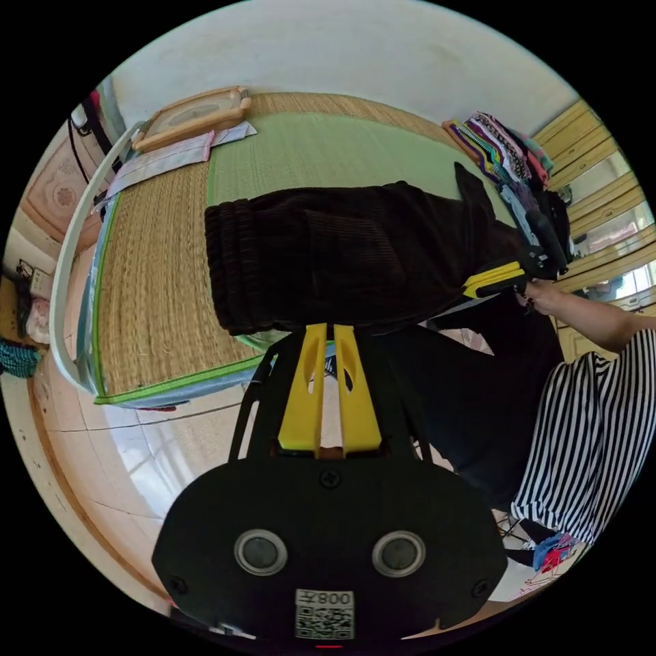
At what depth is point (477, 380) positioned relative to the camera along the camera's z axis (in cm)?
27.4

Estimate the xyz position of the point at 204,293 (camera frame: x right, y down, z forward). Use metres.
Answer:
(-0.200, -0.065, 0.264)

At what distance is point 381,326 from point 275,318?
0.534 ft

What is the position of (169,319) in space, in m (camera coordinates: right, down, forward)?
(-0.256, -0.023, 0.242)

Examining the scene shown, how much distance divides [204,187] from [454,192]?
2.454 ft

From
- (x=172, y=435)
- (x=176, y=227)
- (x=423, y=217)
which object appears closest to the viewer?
(x=176, y=227)

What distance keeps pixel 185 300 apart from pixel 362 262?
0.951 ft

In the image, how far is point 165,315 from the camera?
0.241m

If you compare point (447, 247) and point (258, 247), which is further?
point (447, 247)

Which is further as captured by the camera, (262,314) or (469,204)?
(469,204)

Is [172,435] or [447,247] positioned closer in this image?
[447,247]

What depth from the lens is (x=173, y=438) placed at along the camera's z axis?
2.249ft

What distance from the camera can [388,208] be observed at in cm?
33.3

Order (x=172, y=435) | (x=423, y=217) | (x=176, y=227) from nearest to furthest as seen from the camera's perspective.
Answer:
(x=176, y=227) → (x=423, y=217) → (x=172, y=435)

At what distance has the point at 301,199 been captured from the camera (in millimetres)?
254

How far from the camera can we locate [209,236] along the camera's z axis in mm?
188

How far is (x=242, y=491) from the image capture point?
0.138 feet

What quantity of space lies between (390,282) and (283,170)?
350mm

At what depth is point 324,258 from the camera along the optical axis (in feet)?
0.860

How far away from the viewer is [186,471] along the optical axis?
2.241ft

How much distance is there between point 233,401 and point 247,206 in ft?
2.671

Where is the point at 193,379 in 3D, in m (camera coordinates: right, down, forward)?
(-0.204, 0.068, 0.238)

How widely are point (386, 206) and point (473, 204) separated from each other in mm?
394
